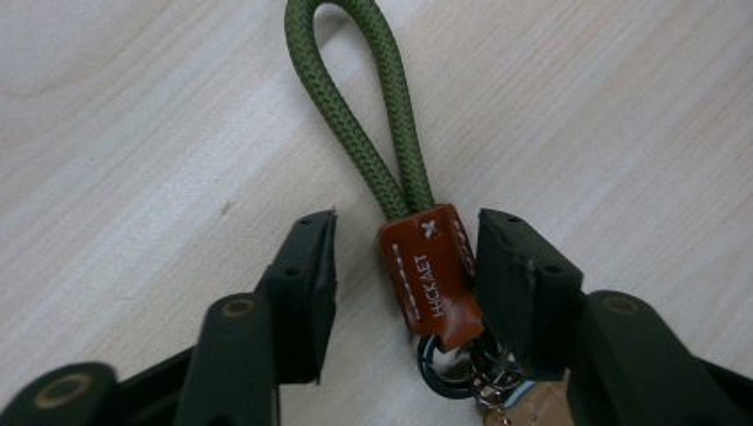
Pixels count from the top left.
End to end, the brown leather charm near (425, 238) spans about 4 cm.
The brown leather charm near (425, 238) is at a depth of 10 cm.
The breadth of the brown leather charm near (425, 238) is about 2 cm.
